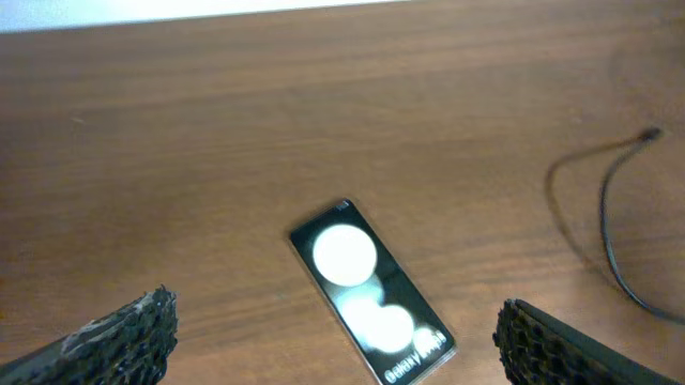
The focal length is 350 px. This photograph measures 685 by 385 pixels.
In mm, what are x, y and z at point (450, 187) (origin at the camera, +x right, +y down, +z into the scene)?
(112, -6, 365)

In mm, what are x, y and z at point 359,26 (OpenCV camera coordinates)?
(22, -232, 480)

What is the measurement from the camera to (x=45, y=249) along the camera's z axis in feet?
1.046

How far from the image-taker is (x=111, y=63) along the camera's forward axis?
431 mm

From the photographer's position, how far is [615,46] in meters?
0.480

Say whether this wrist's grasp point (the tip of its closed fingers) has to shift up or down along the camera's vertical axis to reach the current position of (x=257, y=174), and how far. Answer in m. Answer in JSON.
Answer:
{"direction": "up", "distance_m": 0.053}

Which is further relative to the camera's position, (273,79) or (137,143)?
(273,79)

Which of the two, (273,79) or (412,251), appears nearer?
(412,251)

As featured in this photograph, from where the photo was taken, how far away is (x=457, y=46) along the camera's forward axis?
0.468 m

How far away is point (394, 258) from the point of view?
32.7 centimetres

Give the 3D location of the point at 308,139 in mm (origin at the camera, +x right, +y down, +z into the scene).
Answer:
(-38, -60, 388)

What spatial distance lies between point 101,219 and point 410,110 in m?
0.347

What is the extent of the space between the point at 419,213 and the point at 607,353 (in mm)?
285

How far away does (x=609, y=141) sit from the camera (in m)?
0.401

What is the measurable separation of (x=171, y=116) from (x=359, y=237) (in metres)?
0.257

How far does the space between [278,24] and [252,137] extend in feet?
0.633

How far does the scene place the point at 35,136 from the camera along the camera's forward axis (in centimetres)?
37.7

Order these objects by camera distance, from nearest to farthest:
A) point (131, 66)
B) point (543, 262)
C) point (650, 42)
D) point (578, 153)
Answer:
point (543, 262), point (578, 153), point (131, 66), point (650, 42)

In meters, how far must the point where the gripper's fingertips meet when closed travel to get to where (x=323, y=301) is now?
0.221

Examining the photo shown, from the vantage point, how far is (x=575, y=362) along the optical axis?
0.227 ft

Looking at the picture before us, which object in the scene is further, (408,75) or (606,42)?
(606,42)

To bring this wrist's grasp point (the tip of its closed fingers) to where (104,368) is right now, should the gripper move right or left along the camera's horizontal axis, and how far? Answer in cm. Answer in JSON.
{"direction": "left", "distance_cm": 4.6}

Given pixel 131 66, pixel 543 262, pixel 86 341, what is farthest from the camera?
pixel 131 66

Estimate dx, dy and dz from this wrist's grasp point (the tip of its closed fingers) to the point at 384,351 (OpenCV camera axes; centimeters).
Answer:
(3.5, 9.8, 19.2)

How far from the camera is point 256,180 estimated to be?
0.361m

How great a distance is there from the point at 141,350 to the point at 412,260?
0.892ft

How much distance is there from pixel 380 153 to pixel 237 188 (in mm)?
157
